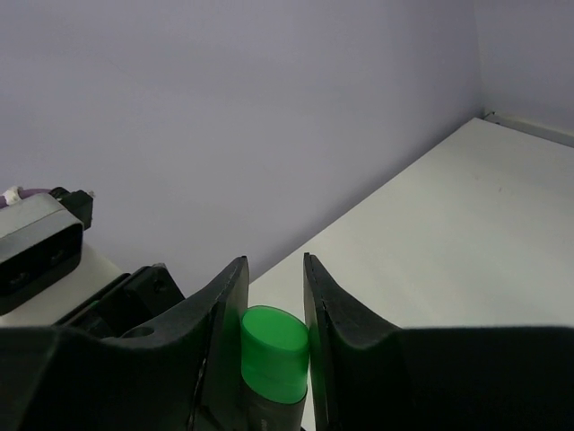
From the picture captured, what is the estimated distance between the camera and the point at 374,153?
70.0cm

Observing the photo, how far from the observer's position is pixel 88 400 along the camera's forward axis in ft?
0.119

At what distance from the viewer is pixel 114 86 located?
18.50 inches

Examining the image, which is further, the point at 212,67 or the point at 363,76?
the point at 363,76

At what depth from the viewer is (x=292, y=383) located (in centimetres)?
11.6

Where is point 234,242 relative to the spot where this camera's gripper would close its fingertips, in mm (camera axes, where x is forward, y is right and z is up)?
(524, -98, -28)

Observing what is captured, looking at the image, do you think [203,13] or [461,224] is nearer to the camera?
[203,13]

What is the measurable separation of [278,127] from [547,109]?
48.2 cm

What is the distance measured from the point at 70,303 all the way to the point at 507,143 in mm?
729

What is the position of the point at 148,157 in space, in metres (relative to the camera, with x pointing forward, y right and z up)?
(0.534, -0.213, 0.092)

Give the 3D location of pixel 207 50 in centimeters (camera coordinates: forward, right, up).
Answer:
(49.5, -11.4, 23.5)

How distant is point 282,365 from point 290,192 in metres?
0.564

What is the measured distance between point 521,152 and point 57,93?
0.735 metres

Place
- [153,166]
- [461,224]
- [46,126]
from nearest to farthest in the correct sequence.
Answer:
1. [46,126]
2. [153,166]
3. [461,224]

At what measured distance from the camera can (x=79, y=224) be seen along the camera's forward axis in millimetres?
162

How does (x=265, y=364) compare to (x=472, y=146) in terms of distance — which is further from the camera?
(x=472, y=146)

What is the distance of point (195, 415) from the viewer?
0.225ft

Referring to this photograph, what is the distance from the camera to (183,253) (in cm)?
64.2

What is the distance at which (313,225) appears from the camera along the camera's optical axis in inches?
28.71

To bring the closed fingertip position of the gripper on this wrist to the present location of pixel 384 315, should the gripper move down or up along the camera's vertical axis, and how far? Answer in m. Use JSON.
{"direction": "down", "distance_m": 0.127}

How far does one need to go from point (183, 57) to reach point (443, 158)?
51.2cm

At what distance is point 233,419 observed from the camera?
102 millimetres

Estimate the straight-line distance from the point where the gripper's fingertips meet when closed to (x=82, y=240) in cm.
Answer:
10.0

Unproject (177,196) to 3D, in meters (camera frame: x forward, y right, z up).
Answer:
(0.582, -0.184, 0.036)

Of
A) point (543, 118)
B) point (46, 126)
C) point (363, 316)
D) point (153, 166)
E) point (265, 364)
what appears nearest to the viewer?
point (363, 316)

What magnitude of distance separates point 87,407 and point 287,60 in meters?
0.573

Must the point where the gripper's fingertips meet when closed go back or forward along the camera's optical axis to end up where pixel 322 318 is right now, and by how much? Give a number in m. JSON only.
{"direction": "back", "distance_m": 0.066}
